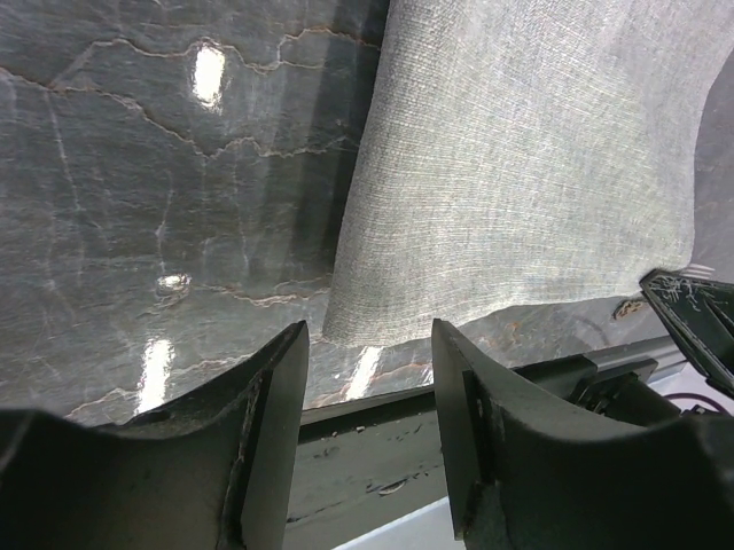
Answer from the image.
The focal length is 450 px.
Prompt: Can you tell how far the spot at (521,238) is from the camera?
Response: 21.3 centimetres.

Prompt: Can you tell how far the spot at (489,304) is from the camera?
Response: 21.4 centimetres.

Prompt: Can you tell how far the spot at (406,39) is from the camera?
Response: 13.7 centimetres.

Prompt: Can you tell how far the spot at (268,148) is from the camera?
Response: 13.9 centimetres.

